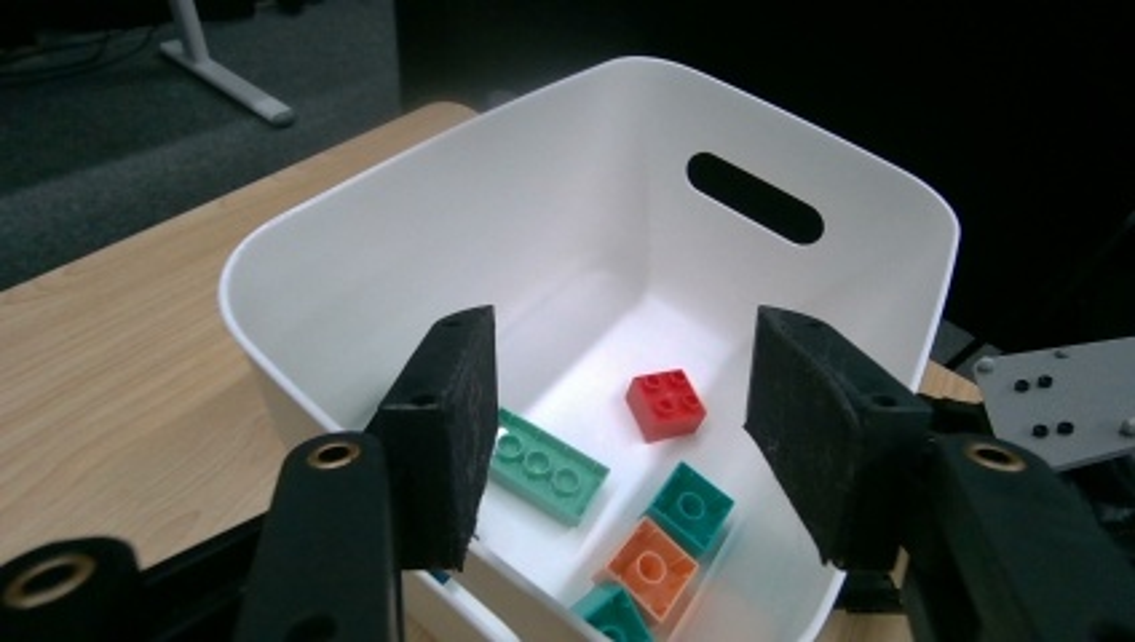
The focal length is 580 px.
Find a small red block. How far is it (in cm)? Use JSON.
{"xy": [665, 402], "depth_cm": 31.0}
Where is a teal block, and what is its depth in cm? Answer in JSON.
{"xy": [536, 466], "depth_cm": 28.0}
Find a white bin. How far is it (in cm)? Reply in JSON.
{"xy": [542, 218], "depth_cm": 31.2}
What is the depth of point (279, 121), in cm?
149.9
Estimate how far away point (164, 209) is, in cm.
124.0
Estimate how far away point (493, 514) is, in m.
0.274
